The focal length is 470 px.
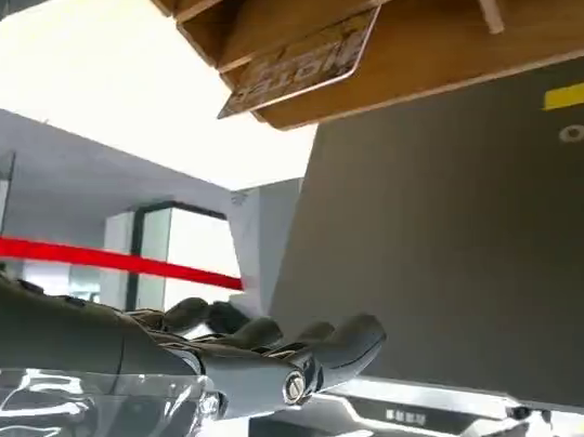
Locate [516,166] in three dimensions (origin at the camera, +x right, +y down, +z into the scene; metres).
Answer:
(0.097, -0.023, 0.208)

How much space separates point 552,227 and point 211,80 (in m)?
0.302

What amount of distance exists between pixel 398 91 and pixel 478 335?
100 millimetres

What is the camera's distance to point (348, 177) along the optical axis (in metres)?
0.258

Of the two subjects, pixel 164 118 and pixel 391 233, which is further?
pixel 164 118

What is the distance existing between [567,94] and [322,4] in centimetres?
12.6

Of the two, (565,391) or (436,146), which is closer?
(565,391)

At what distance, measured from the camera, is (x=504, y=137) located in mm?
217

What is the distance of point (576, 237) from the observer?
18.2 cm

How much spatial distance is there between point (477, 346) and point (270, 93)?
0.407 ft

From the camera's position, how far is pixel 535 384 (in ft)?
0.549

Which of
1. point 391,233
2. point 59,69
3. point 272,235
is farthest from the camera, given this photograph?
point 272,235

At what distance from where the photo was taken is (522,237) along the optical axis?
193 mm

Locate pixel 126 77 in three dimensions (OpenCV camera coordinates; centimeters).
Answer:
(-14.7, -12.6, 40.7)

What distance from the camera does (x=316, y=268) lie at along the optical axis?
0.241m

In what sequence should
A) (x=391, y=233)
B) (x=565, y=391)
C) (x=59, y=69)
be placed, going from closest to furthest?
(x=565, y=391) → (x=391, y=233) → (x=59, y=69)

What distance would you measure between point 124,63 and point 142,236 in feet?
8.565

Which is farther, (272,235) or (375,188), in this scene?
(272,235)

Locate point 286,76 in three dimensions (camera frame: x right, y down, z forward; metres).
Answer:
(-0.002, -0.044, 0.143)

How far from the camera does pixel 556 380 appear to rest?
16.5cm

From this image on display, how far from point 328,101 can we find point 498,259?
0.311 ft

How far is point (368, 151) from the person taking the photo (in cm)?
25.9

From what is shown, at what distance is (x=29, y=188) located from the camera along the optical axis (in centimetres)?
268.1
